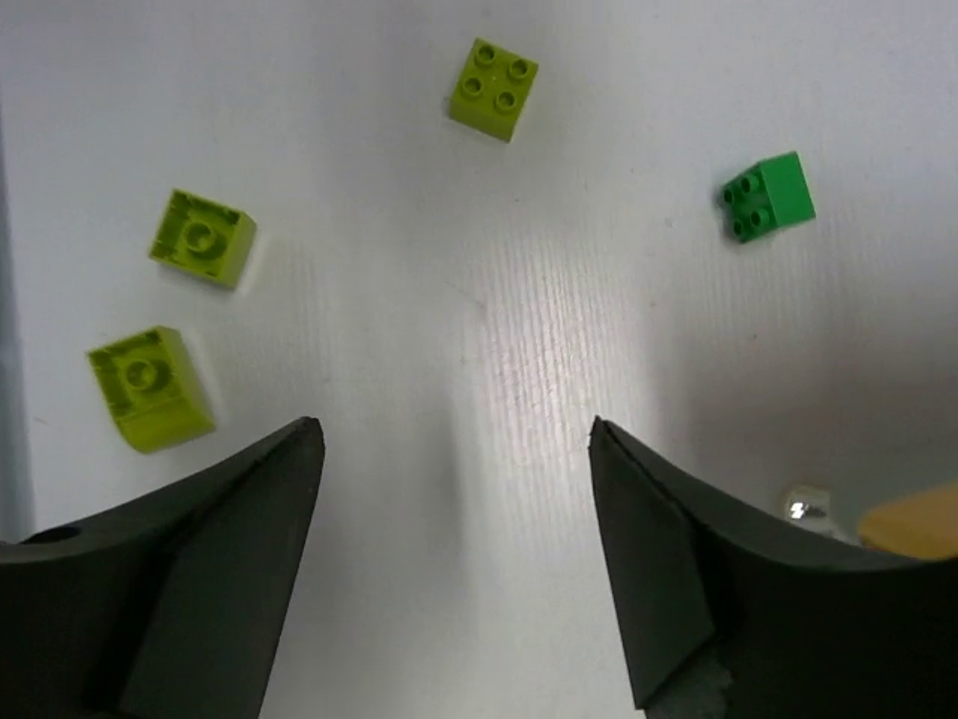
Input: The lime brick seen at 204,238 should sit in the middle of the final image. Trimming is not allowed, only adding canvas: which side, left or right?
Output: Left.
Input: Which side of the lime brick seen at 204,238 would you tap to send it away from the middle of the picture, left or right?
Output: Right.
